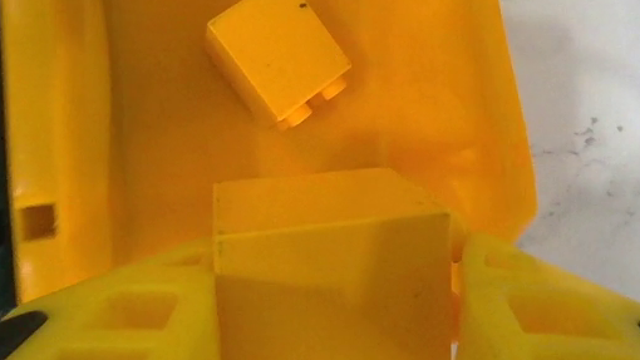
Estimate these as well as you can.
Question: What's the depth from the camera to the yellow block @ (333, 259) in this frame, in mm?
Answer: 79 millimeters.

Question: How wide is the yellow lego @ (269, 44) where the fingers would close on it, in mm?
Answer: 38 millimeters.

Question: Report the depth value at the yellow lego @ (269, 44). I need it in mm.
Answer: 159 millimeters.

